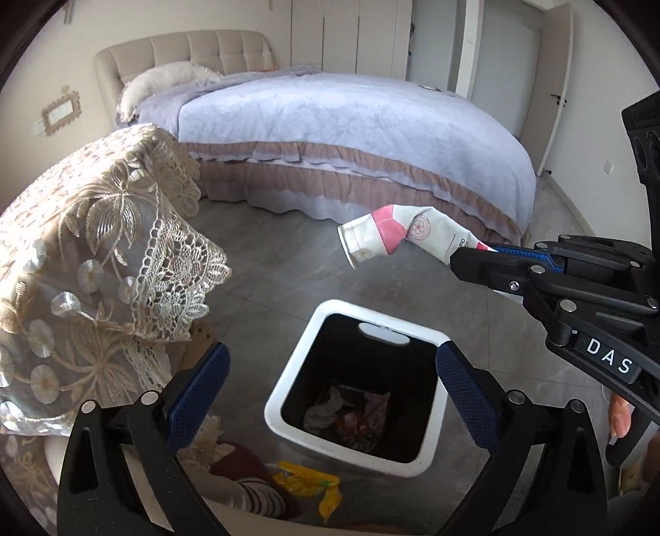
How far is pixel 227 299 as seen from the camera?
0.710 meters

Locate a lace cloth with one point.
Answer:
[83,248]

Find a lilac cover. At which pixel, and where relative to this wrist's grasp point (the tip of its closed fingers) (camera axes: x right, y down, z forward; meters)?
[351, 124], offset (0.058, -0.477, 0.513)

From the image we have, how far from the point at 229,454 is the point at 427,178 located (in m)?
0.860

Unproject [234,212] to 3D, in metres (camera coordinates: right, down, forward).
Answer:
(-0.416, -0.277, 1.016)

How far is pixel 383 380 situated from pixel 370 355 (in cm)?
9.8

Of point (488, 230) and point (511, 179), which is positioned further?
point (488, 230)

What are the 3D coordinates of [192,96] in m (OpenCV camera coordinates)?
(-0.632, -0.815, 0.805)

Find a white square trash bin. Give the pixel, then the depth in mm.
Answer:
[371, 391], 519 mm

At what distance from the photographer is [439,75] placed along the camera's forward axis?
252.2 cm

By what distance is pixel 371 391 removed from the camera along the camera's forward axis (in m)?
0.520

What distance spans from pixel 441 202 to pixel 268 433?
0.786 meters

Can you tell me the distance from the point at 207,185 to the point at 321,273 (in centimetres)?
70.0

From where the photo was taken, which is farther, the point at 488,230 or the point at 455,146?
the point at 488,230

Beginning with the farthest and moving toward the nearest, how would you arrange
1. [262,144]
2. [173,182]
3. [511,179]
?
[262,144] > [511,179] > [173,182]

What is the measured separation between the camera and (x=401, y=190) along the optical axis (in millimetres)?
744

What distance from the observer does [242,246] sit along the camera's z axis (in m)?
0.866

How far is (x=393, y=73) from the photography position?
2.222 m

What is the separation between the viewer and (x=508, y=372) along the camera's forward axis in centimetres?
55.7

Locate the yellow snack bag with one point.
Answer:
(307, 483)

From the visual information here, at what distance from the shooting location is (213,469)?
0.357 meters

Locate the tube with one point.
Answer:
[396,239]
